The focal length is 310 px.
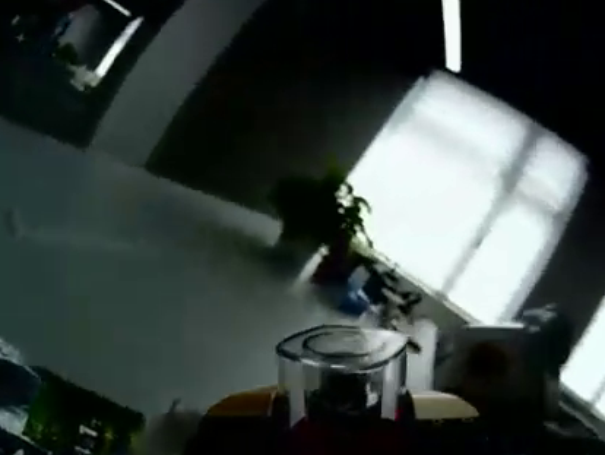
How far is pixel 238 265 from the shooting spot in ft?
2.436

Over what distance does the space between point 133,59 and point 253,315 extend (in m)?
2.439

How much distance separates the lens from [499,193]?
2.030 meters

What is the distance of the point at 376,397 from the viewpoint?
8.2 centimetres

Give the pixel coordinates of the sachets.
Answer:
(53, 417)

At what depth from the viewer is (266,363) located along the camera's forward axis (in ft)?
1.355

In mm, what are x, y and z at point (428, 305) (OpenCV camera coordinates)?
(898, 543, 2030)

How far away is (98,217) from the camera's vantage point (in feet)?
1.632

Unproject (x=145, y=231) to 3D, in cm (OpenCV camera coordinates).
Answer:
(-32.2, 0.2, 57.8)

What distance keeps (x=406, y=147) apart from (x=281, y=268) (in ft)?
6.056

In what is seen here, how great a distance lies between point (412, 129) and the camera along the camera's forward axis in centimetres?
236.0

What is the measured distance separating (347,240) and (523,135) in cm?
208.8

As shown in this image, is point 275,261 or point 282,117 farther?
point 282,117

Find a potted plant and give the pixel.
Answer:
(323, 212)

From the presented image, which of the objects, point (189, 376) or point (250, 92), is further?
point (250, 92)

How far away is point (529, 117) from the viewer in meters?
2.003

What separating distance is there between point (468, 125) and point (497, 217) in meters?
0.806

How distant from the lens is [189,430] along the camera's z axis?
0.682 ft
